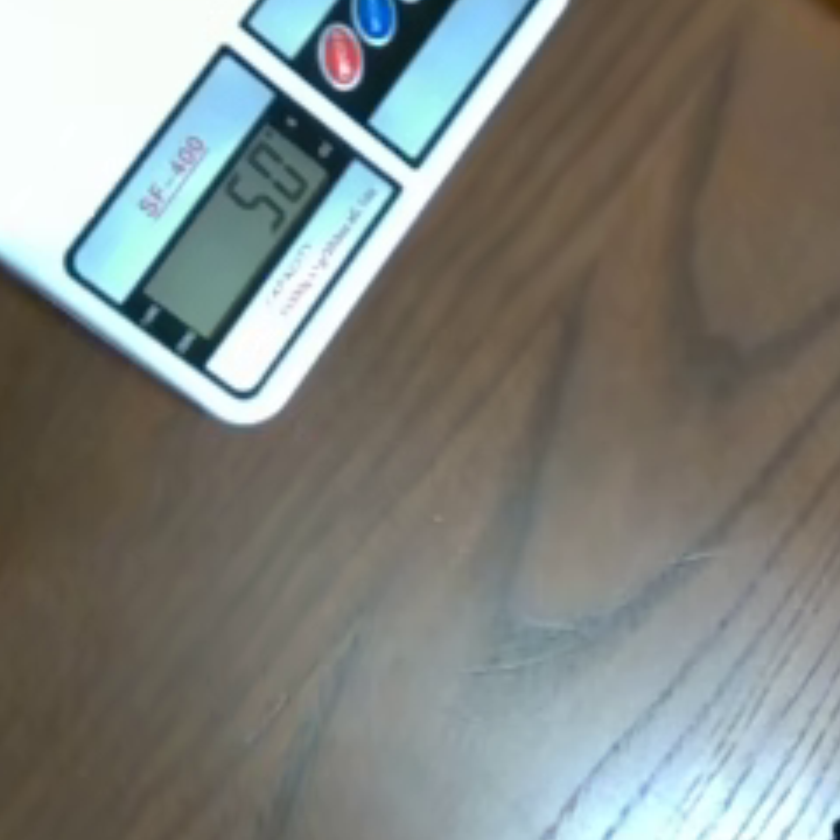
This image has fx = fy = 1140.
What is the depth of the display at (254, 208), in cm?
28.2
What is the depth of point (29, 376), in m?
0.285
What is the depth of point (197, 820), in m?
0.285
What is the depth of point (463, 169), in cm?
30.2
